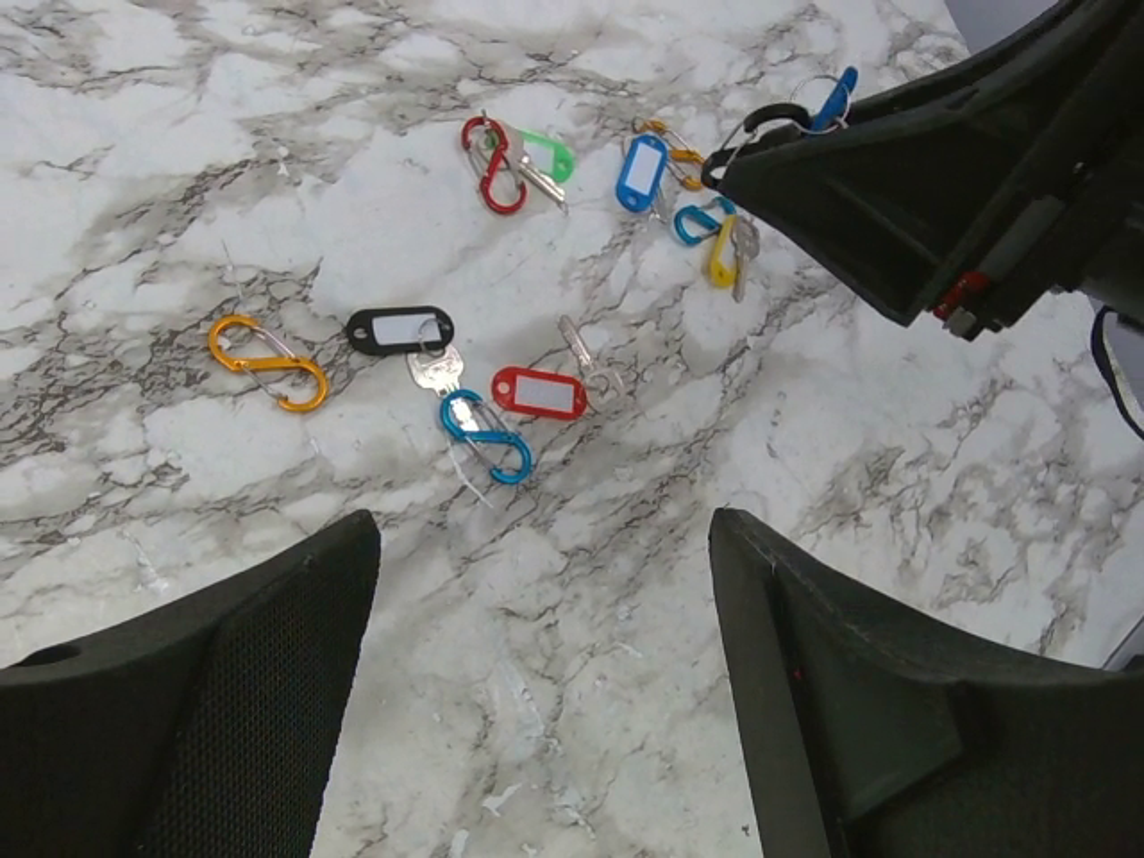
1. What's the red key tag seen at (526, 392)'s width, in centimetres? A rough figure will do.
2 centimetres
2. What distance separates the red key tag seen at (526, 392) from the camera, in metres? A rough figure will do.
0.34 metres
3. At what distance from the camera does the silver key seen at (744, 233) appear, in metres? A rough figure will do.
0.42 metres
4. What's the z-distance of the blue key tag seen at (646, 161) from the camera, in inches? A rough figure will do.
16 inches
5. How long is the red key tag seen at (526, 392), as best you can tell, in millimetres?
48 millimetres
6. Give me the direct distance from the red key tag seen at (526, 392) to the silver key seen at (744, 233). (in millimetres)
183 millimetres
